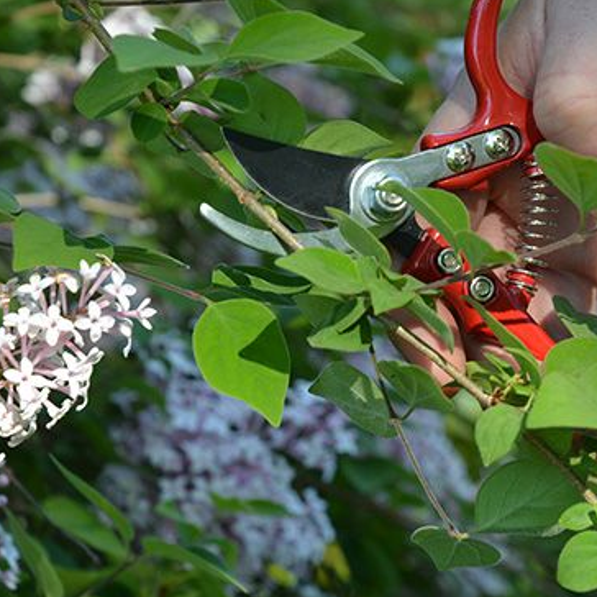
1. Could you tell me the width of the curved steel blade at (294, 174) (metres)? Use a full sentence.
A gripper closing on the curved steel blade at (294, 174) needs an opening of about 0.020 m.
